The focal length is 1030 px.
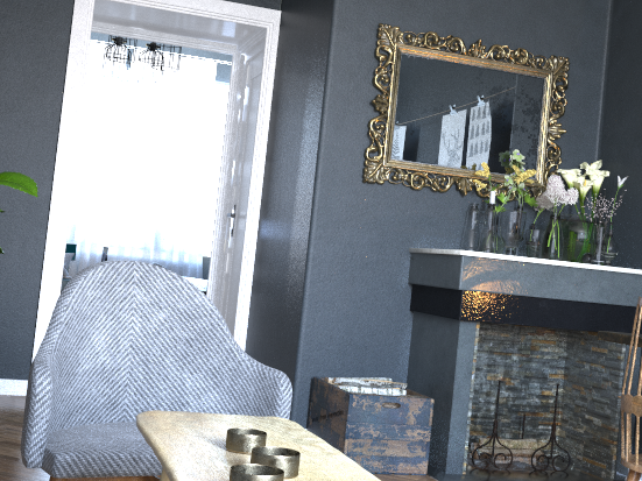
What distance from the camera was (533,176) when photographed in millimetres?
5165

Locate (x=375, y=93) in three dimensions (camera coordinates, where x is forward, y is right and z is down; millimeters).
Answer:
(4947, 264, -707)

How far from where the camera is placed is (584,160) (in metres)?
5.27

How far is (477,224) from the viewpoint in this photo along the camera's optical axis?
5.02 metres

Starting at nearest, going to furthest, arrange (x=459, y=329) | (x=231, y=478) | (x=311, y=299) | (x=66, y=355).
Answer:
(x=231, y=478), (x=66, y=355), (x=459, y=329), (x=311, y=299)

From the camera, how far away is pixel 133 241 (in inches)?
403

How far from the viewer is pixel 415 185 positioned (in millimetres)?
4972

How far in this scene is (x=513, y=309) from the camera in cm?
451

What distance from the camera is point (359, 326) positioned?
4933 millimetres

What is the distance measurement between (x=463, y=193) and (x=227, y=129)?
2291 millimetres

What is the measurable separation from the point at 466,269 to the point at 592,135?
134 centimetres

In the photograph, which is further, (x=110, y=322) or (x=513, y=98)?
(x=513, y=98)

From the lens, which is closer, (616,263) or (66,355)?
(66,355)

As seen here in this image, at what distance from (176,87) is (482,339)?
6096mm

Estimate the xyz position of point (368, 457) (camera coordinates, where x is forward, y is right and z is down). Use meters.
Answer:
(4.33, 0.20, 0.90)

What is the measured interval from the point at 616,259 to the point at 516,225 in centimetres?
56

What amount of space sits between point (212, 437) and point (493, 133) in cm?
361

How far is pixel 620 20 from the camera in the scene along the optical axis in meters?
5.21

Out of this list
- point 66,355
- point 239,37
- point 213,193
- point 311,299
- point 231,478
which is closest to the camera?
point 231,478

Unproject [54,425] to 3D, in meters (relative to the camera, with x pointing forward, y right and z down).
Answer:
(2.47, -0.62, 0.43)

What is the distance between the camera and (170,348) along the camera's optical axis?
2710mm

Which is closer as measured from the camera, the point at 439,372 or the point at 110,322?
the point at 110,322

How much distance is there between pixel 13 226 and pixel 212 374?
3.21 metres
